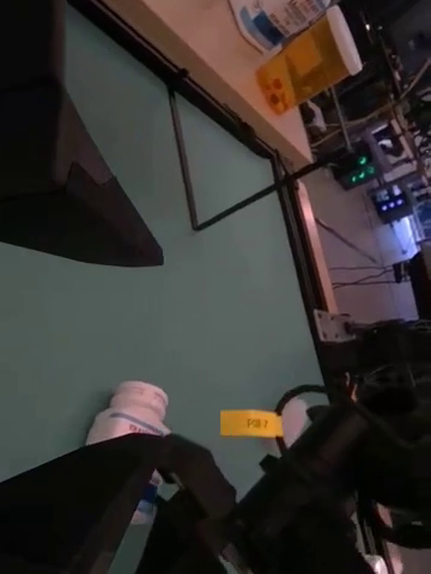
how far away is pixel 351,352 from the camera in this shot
0.588 m
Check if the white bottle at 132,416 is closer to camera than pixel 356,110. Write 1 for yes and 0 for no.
1
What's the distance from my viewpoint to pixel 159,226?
0.391 m
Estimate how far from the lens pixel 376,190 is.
4.370 m
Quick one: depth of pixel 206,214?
0.470 m
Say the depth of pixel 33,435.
0.226 m
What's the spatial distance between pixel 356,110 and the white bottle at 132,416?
4.310 m
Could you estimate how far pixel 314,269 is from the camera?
0.672 m
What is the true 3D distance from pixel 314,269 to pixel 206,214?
0.276 m
